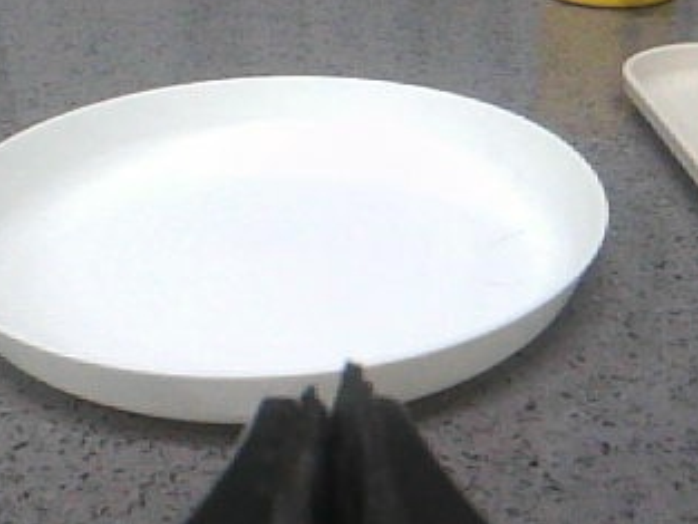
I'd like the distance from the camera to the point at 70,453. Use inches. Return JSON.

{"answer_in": 9.4}

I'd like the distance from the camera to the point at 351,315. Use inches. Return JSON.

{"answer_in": 11.3}

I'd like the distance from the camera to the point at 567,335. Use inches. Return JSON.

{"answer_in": 11.0}

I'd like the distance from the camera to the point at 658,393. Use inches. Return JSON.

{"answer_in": 10.1}

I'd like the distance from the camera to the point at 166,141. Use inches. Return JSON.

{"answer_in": 15.0}

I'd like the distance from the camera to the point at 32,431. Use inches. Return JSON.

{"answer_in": 9.7}

